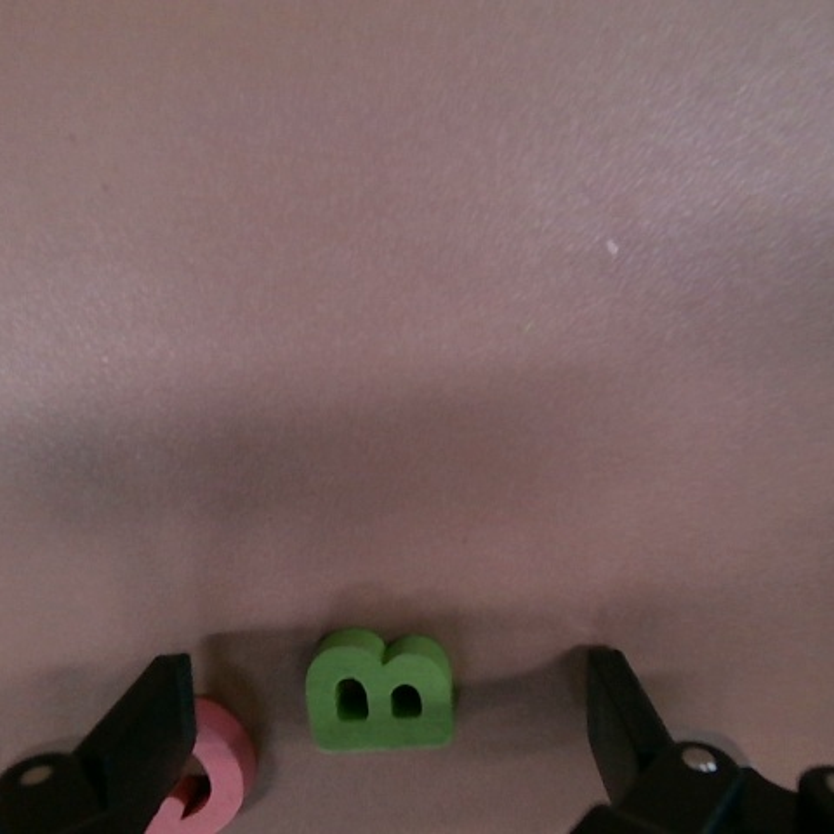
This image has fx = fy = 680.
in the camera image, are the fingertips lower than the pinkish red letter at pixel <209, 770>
no

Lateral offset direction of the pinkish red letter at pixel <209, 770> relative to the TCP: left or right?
left

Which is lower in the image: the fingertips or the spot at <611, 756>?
the spot at <611, 756>

